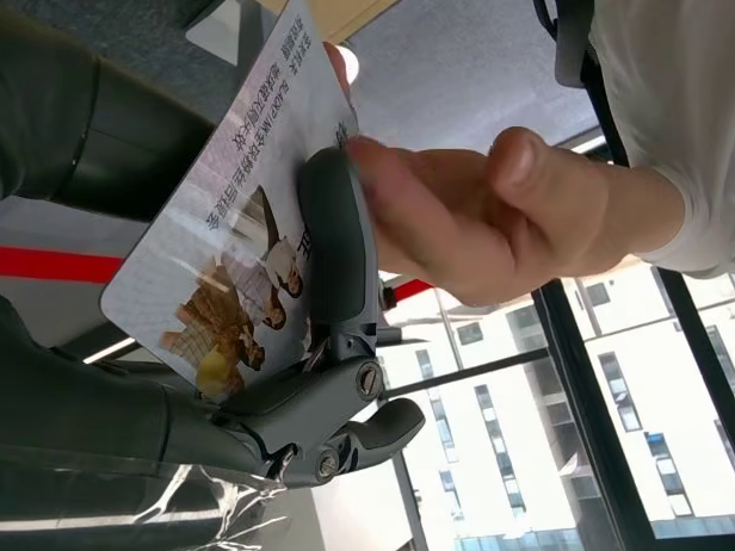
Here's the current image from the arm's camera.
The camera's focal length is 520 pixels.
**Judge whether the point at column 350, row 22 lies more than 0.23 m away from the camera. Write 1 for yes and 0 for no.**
1

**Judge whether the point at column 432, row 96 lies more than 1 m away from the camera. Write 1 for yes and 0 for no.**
1

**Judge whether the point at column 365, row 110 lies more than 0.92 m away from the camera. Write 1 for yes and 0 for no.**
1

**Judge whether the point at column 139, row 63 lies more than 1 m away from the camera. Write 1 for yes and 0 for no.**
1

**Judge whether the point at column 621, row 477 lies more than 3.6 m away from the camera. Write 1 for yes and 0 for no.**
0

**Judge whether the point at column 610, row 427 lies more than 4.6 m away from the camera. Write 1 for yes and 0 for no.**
0

